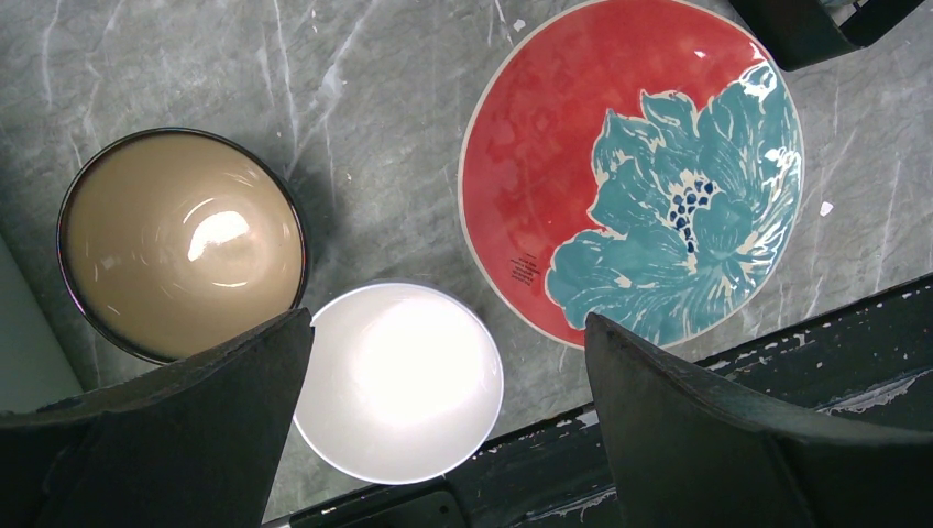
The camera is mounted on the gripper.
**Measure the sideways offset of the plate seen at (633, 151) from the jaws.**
right 4.4 inches

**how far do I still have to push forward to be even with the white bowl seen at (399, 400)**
1.8 inches

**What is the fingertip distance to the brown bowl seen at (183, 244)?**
8.5 inches

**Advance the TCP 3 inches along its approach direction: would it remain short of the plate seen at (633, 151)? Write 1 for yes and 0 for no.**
1

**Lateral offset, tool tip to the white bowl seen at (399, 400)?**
left 1.4 inches

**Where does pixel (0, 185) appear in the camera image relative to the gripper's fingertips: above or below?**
above

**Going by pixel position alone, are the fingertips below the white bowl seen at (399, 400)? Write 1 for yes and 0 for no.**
0

